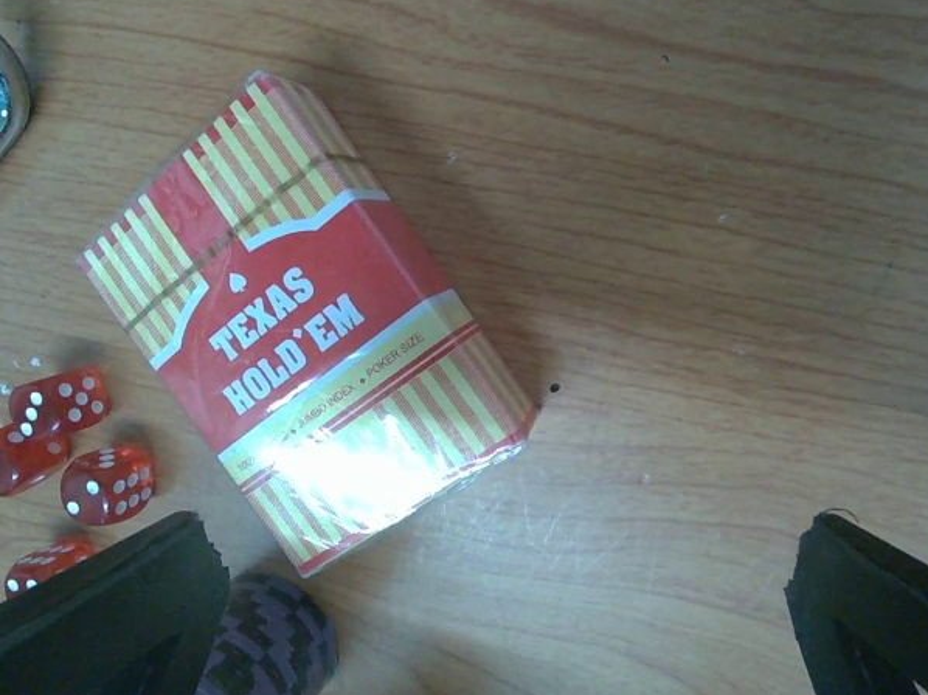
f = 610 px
Which gripper side, left or right, should face the red die at (x=109, y=484) for a sideways push, as the camera sees it?
A) left B) right
A
Which way should the wrist camera pan, left or right, to push the dice at (x=64, y=404) out of the image soonest?
A) left B) right
B
Of the right or left border of the picture, which does the red die at (x=109, y=484) sit away from?
A) right B) left
A
Scanning the camera image from right to left, does the dice at (x=64, y=404) show up later than the gripper?
A) yes B) no
A
